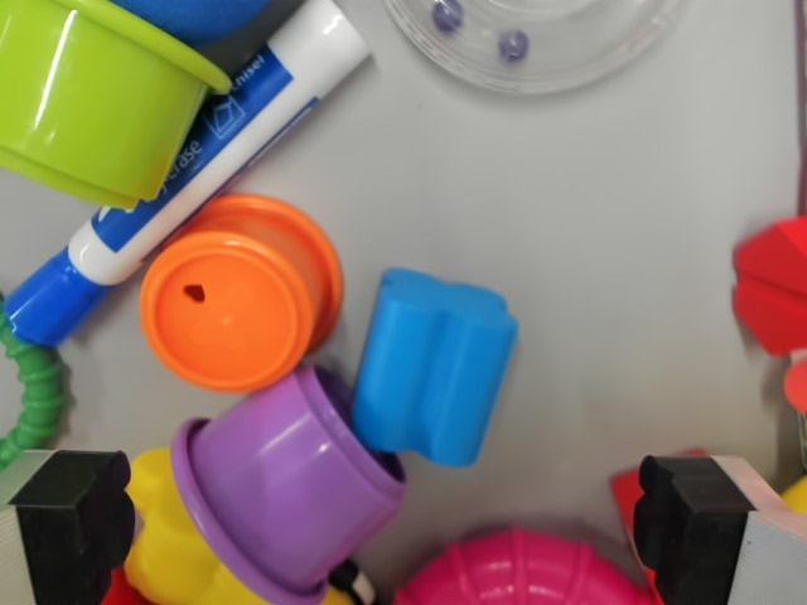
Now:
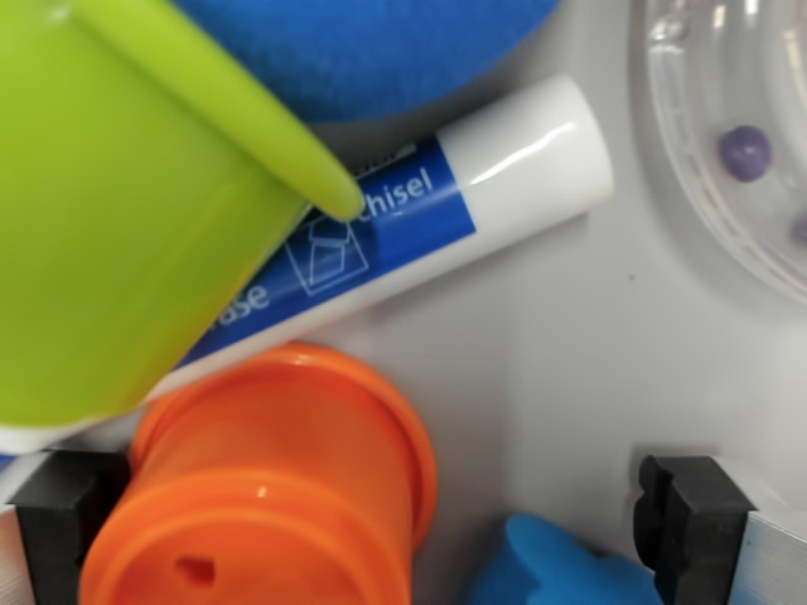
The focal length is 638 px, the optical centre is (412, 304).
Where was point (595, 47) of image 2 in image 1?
out of view
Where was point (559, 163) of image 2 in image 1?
[330, 39]
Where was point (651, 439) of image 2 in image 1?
[457, 203]
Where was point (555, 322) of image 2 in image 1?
[379, 142]
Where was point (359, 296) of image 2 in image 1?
[249, 136]
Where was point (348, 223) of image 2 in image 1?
[228, 94]
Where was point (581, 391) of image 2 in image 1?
[407, 182]
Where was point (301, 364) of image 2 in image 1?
[239, 197]
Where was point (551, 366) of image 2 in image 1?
[385, 170]
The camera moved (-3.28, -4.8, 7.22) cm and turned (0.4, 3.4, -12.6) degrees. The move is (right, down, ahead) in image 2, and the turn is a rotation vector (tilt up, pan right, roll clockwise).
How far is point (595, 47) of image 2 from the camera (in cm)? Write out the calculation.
Same point in image 1: out of view, so can't triangulate
Depth ≈ 9.2 cm
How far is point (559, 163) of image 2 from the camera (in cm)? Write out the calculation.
Same point in image 1: (330, 39)
Lens distortion: small
Corrected for the turn = (330, 39) rotated by (-0.4, -3.4, 12.6) degrees = (352, 27)
Parallax in x = 352 − 559 = -207 px
Pixels from centre = 352 − 412 = -60 px
Depth = (focal length × move right − pixels from centre × move ahead) / parallax = (638 × (-3.28) − (-60) × 7.22) / (-207) = (-2092.64 − (-433.2)) / (-207) = -1659.44 / (-207) = 8.0 cm
